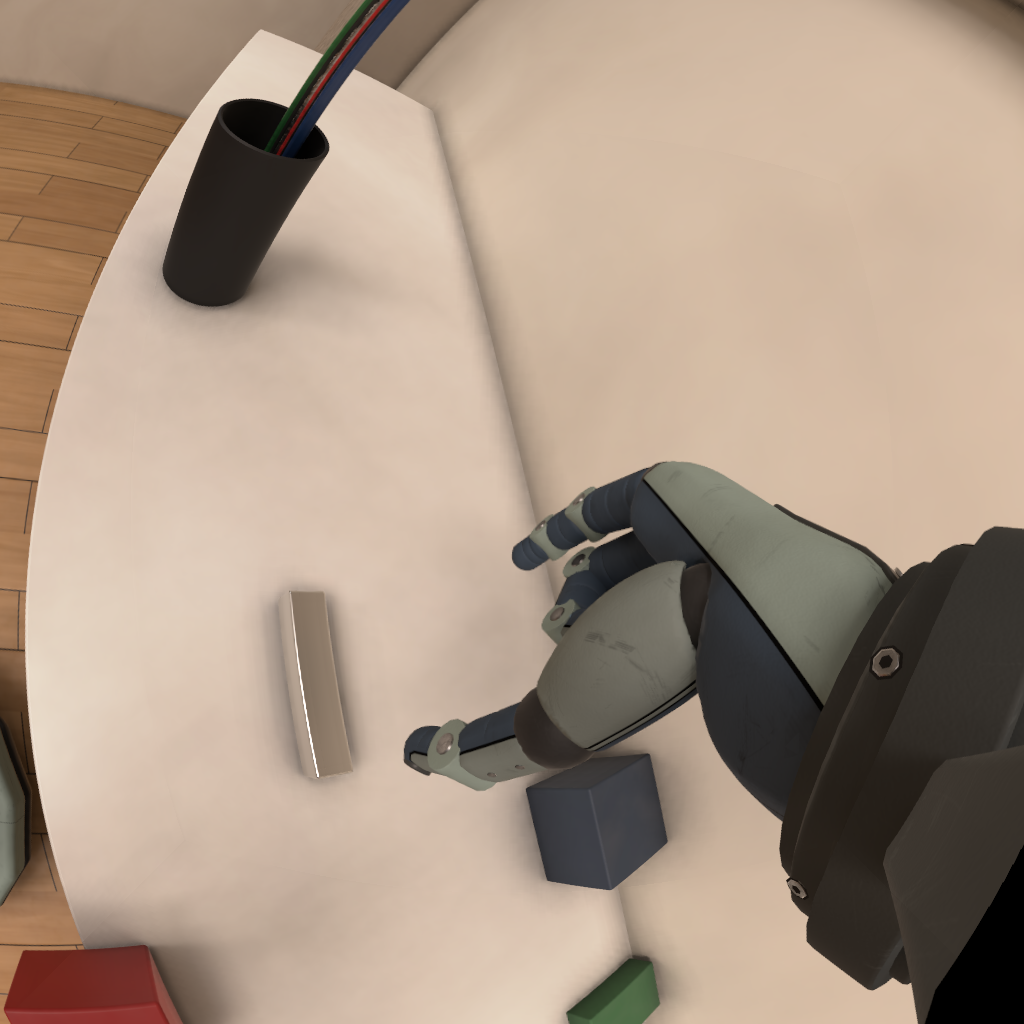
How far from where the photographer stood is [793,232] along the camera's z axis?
27.4cm

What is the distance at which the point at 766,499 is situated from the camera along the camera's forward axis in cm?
29.0

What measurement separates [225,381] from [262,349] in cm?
4.2

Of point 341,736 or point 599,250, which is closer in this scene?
point 341,736

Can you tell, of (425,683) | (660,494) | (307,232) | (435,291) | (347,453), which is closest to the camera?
(660,494)

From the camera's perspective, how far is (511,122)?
524 millimetres

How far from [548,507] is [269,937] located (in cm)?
38.1

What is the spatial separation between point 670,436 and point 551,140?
0.415 m

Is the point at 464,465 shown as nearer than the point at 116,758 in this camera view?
No

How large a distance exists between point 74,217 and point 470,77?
55.02 inches

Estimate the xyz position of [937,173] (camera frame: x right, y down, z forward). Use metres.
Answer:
(0.300, -0.238, 0.185)

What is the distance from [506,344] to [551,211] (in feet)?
0.528

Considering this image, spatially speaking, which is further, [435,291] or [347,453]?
[435,291]

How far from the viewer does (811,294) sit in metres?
0.268

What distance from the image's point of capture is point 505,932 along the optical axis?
24.5cm

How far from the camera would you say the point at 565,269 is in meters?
0.434

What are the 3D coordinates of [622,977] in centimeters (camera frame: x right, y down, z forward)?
(9.3, 39.2, 26.7)

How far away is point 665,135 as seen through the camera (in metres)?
0.353

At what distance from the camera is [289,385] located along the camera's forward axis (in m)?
0.305

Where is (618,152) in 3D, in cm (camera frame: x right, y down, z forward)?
(10.9, -36.7, 39.3)

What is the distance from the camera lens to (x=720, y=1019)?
0.223m

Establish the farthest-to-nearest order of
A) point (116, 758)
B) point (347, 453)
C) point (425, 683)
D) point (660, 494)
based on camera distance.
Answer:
point (347, 453) > point (425, 683) > point (116, 758) > point (660, 494)

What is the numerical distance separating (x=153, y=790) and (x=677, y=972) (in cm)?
42.3
